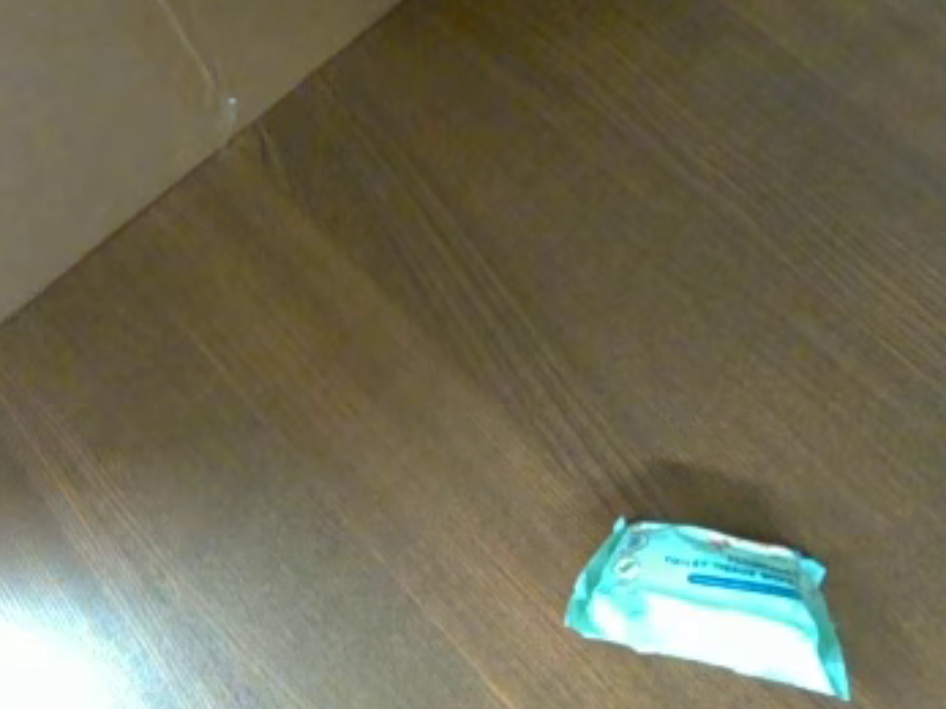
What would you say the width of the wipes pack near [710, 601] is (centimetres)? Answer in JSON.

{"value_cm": 6.0}

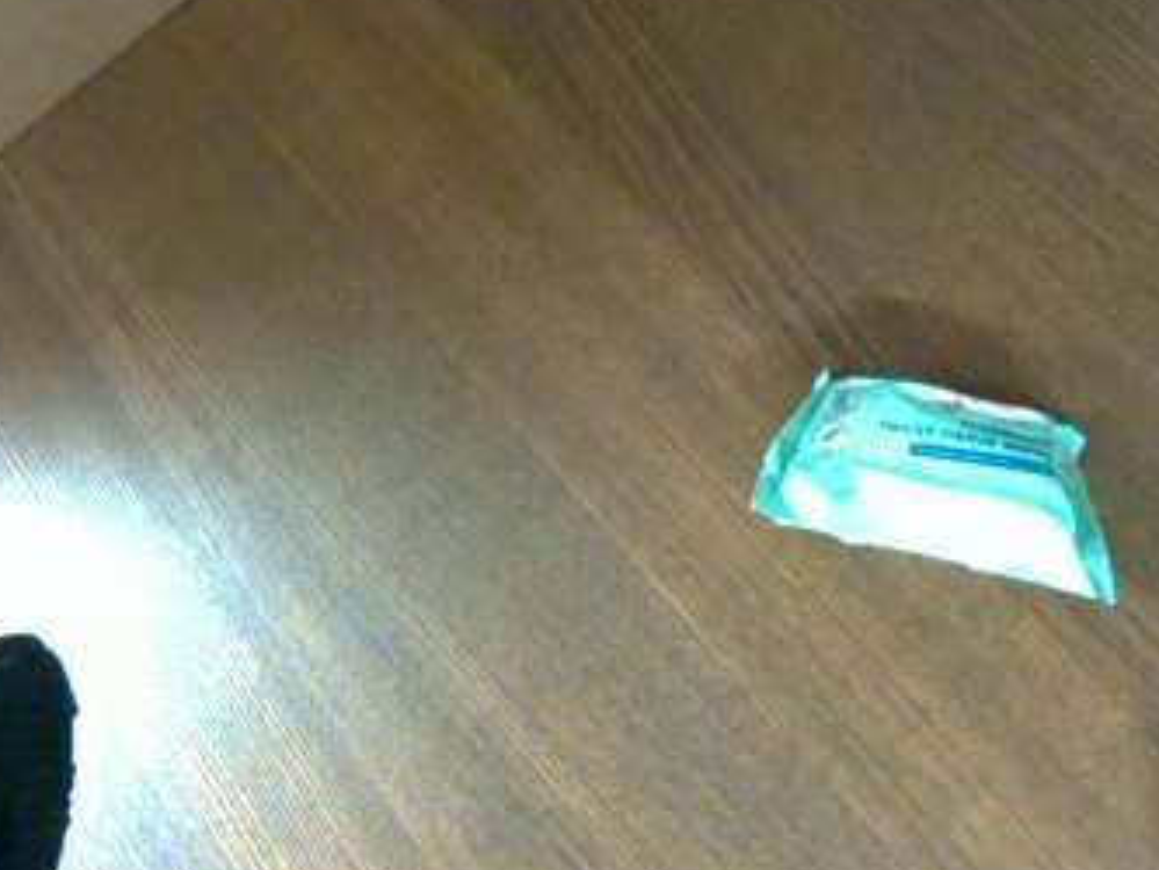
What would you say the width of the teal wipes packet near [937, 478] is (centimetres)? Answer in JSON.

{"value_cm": 6.0}

